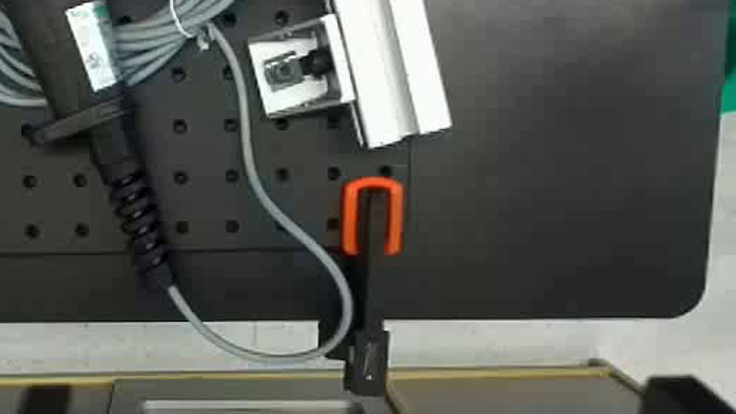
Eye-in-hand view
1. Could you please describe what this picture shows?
A dark surface, partly dotted with holes, holds a black handheld device with a coiled grey cable, a silver metal piece and a black clamp-like tool with an orange U-shaped part.
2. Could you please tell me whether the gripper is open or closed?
It appears open.
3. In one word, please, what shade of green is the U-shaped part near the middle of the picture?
Orange
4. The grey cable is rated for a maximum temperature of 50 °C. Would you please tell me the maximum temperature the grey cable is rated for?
The grey cable is rated for a maximum of 50 °C.
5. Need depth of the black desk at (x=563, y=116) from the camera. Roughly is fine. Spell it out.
fifty-five centimetres
